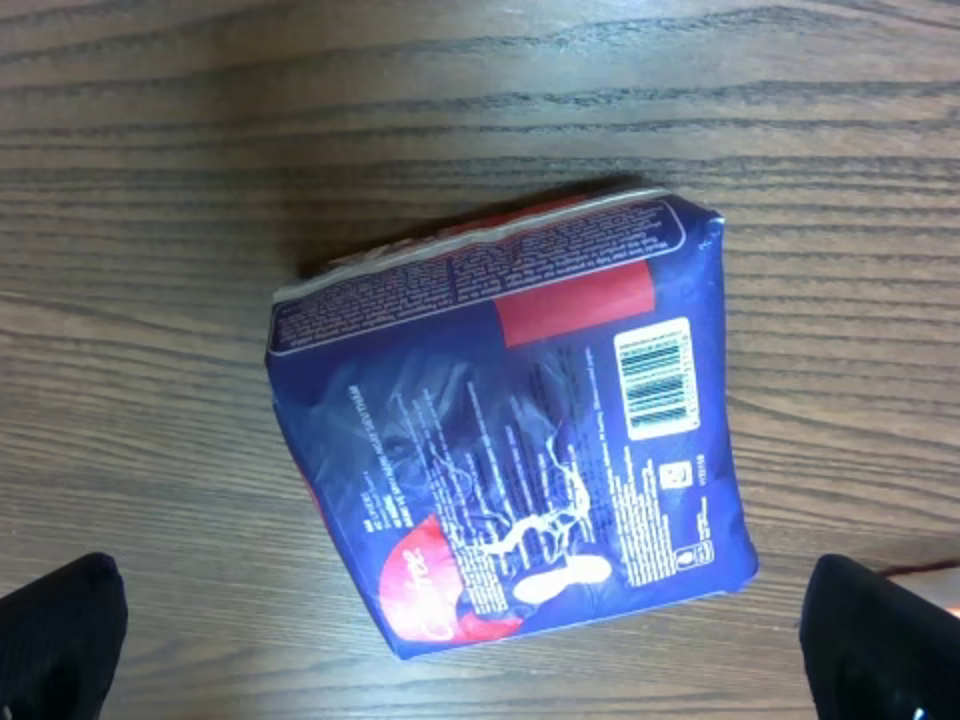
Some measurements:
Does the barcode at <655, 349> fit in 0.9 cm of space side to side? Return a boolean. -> false
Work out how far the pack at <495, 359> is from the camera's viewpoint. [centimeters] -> about 16.0 cm
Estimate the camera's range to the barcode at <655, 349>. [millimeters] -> about 160 mm
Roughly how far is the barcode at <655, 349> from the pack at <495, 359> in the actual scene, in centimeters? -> about 3.9 cm
